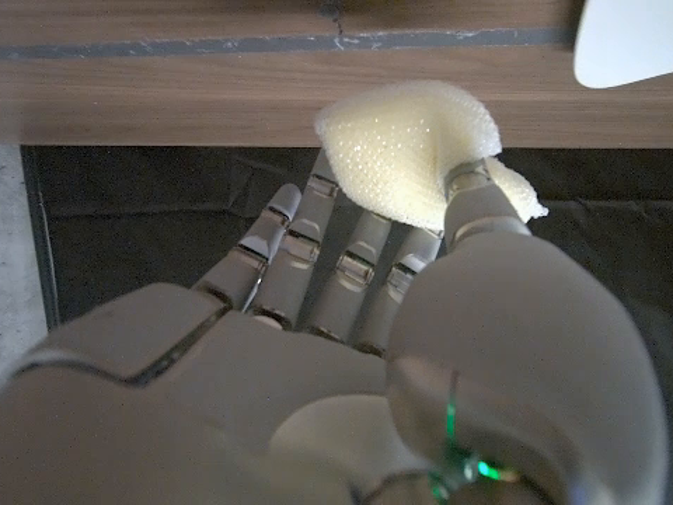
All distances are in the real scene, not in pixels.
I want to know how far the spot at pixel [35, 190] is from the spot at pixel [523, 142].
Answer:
A straight line from the spot at pixel [35, 190] to the spot at pixel [523, 142] would be 0.852 m long.
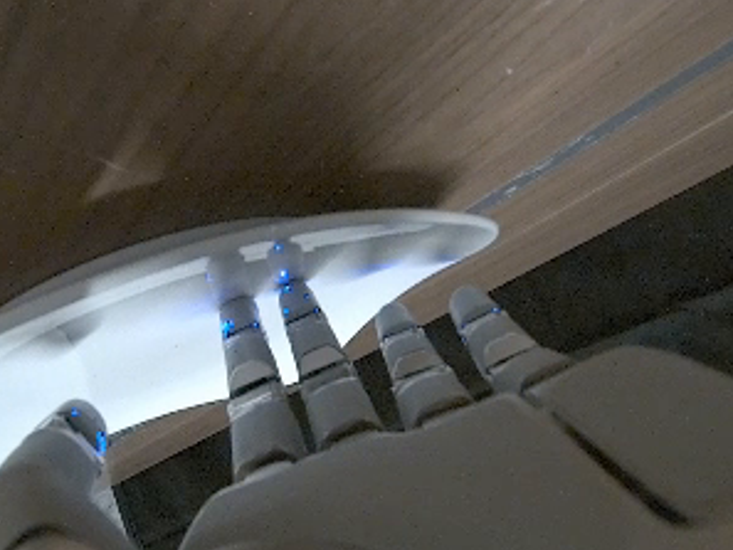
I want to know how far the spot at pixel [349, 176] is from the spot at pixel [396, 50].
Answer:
A straight line from the spot at pixel [349, 176] to the spot at pixel [396, 50] would be 0.046 m long.
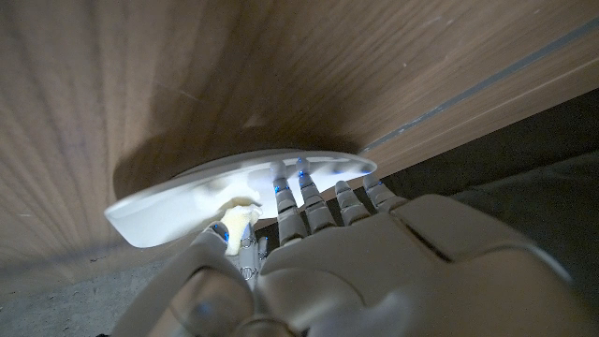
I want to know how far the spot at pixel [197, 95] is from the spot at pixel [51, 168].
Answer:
A straight line from the spot at pixel [197, 95] to the spot at pixel [51, 168] would be 0.093 m long.
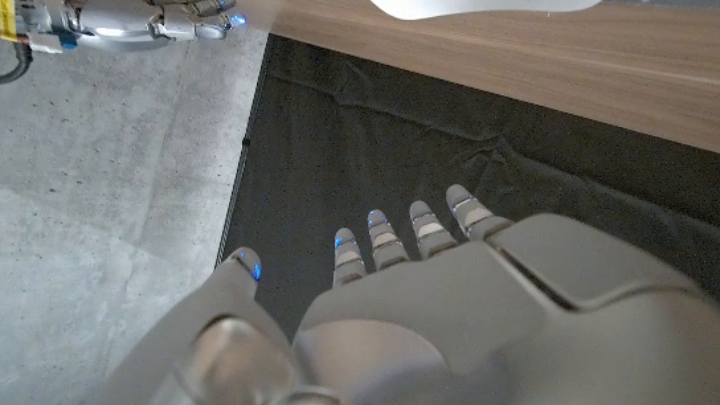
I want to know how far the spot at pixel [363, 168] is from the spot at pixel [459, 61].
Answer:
A straight line from the spot at pixel [363, 168] to the spot at pixel [459, 61] would be 0.292 m long.
